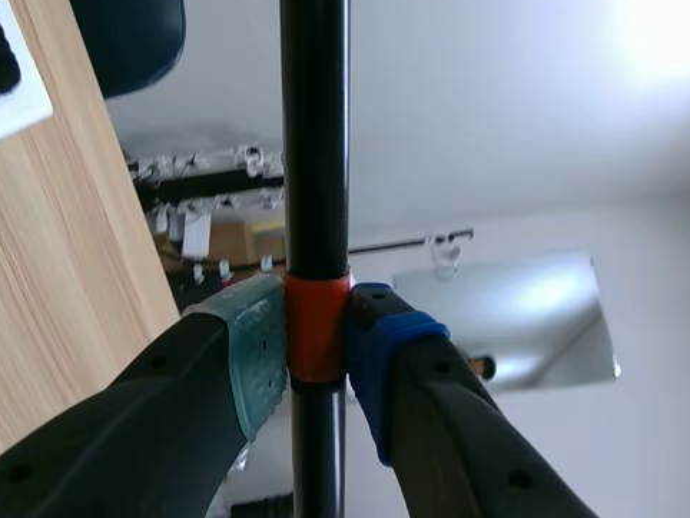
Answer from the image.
* **depth reading for the spot at <254, 239> (meters):** 2.48
* **the spot at <679, 484> depth (from camera) (meters):** 2.24
* **the spot at <448, 189> distance from viewpoint (meters):** 2.35
* **greater camera distance (the spot at <225, 412>, the spot at <679, 309>):** spot at <679, 309>
